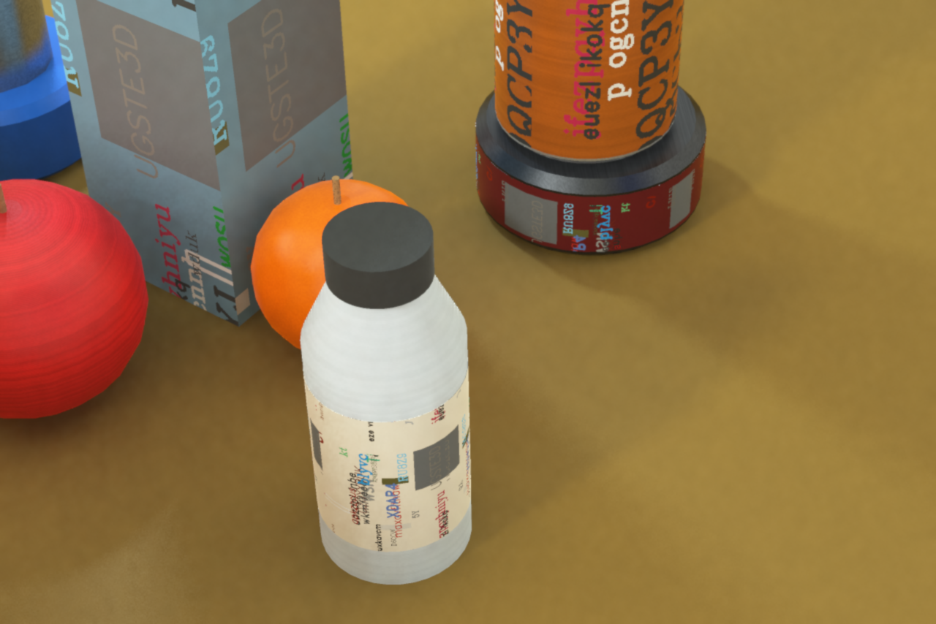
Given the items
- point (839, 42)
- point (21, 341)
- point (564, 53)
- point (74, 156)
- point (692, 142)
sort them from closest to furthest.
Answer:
point (21, 341)
point (564, 53)
point (692, 142)
point (74, 156)
point (839, 42)

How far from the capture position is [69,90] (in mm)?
611

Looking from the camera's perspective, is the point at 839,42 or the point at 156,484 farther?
the point at 839,42

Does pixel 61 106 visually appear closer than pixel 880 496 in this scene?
No

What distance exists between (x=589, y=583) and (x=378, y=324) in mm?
115

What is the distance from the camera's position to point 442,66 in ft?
2.469

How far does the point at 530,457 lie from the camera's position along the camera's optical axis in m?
0.582

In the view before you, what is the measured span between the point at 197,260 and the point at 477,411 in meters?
0.112

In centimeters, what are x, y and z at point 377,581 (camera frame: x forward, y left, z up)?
(54.3, 2.7, -8.1)

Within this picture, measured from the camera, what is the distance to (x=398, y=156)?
0.706m

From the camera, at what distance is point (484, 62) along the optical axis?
0.754 m

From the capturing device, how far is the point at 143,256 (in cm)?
64.2

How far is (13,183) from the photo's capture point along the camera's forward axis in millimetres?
580

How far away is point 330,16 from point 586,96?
0.298 ft

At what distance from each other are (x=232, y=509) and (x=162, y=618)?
0.152 feet

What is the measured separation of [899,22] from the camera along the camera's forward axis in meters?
0.772

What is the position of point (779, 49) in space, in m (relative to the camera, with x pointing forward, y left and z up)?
(0.758, -0.131, 0.110)
